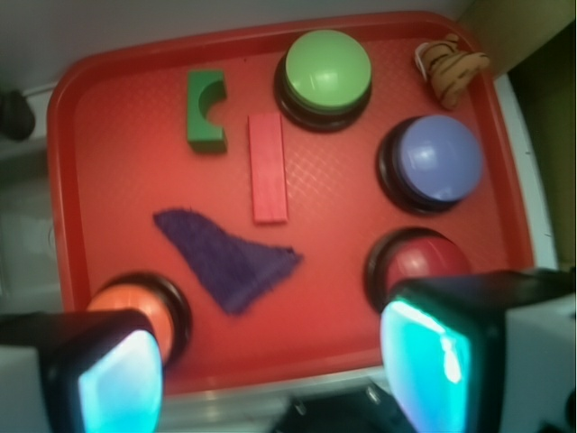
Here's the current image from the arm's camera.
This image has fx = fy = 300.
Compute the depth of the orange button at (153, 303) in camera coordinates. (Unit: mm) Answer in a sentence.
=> It's about 218 mm away.
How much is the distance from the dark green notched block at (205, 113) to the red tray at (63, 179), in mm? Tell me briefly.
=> About 135 mm apart.
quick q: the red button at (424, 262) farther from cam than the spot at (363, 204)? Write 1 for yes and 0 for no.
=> 0
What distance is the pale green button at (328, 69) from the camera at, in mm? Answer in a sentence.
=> It's roughly 238 mm from the lens.
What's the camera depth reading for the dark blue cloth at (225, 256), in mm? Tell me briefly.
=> Maybe 244 mm.
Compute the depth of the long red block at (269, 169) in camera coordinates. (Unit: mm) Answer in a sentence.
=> The long red block at (269, 169) sits about 247 mm away.
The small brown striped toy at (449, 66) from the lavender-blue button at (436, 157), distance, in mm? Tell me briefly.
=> roughly 83 mm
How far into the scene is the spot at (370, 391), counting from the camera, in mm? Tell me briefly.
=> Maybe 229 mm.
